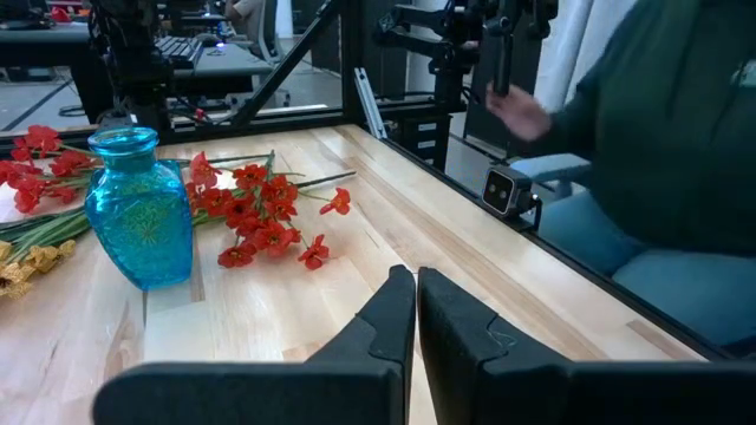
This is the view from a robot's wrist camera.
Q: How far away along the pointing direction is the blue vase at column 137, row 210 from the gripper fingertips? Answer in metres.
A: 0.172 metres
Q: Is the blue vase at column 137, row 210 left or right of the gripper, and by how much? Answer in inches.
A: 7.6 inches to the left
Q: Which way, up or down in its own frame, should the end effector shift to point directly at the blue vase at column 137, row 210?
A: down
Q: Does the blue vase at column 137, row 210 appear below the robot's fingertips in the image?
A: no
